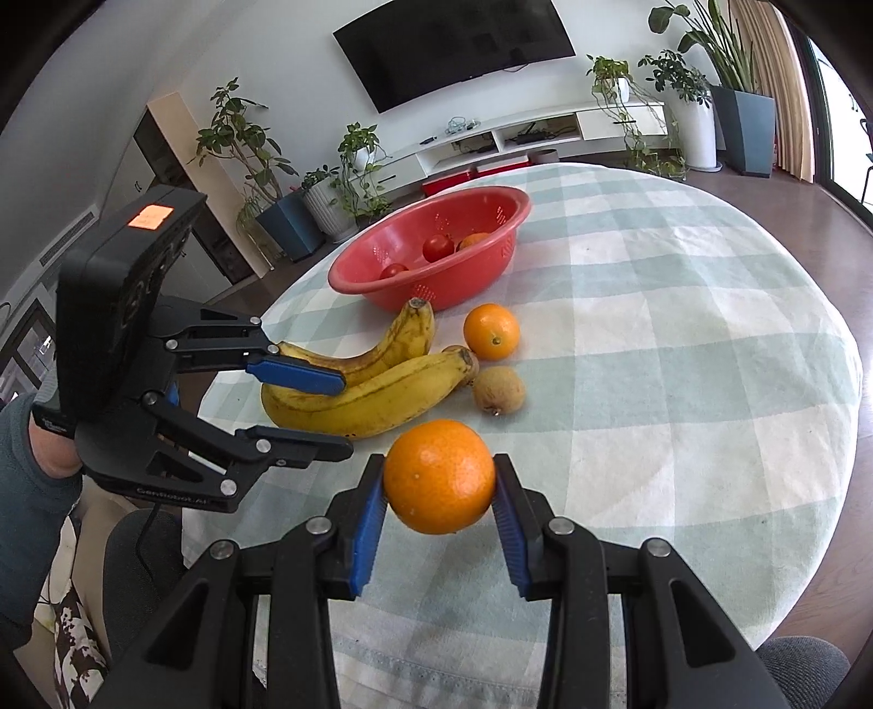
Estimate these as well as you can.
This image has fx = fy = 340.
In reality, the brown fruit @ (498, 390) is 0.028 m wide.
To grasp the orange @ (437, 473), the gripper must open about 0.036 m.
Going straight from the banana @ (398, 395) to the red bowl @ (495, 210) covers 0.232 m.
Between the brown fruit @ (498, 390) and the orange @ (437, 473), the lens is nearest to the orange.
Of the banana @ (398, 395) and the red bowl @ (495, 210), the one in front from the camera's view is the banana.
